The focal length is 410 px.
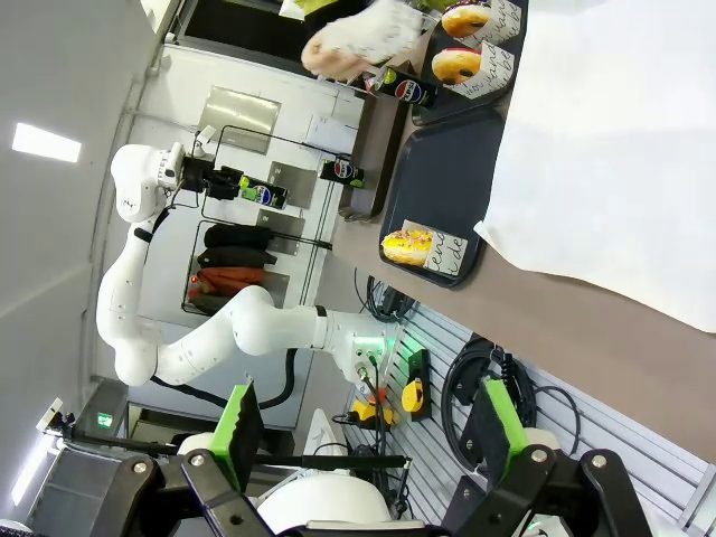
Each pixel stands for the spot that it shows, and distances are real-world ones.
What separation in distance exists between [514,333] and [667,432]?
0.200 metres

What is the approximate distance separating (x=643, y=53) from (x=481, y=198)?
27.4 cm

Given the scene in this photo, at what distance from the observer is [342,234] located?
1013 millimetres

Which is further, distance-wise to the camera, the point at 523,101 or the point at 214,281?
the point at 214,281

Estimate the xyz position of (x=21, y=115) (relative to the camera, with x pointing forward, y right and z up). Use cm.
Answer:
(173.0, -200.0, 100.2)

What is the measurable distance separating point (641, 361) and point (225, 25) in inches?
176.37

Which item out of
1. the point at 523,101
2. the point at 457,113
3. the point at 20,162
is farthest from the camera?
the point at 20,162

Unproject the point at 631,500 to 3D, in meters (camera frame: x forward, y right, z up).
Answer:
(0.066, 0.063, -0.049)

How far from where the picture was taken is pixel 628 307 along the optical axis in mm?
270

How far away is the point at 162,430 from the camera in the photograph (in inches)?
145.83

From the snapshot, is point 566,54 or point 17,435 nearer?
point 566,54

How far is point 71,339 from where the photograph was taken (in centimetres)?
297.0

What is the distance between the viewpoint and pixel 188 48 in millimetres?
3431

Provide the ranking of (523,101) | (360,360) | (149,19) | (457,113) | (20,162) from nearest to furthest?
(523,101), (457,113), (360,360), (20,162), (149,19)

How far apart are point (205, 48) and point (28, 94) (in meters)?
2.213

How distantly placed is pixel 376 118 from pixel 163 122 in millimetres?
3478

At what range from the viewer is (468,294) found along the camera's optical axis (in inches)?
19.06

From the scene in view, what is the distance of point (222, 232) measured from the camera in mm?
3782

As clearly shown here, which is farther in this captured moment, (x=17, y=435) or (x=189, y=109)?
(x=189, y=109)

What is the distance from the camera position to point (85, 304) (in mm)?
3207

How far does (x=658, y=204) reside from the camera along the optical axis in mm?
245

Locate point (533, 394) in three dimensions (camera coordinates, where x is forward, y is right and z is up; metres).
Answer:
(0.485, 0.237, -0.148)

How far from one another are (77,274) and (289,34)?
3.073 metres
